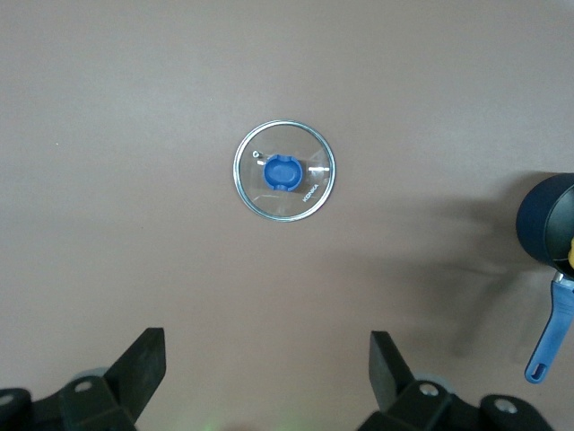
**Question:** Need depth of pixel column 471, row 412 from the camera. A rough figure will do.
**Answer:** about 10 centimeters

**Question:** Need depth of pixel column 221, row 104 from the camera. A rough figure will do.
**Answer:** about 58 centimeters

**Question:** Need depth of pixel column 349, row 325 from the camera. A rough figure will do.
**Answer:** about 64 centimeters

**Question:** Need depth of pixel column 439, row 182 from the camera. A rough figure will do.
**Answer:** about 59 centimeters

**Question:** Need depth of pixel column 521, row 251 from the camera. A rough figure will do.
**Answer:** about 60 centimeters

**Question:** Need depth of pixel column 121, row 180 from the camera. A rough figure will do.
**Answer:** about 61 centimeters

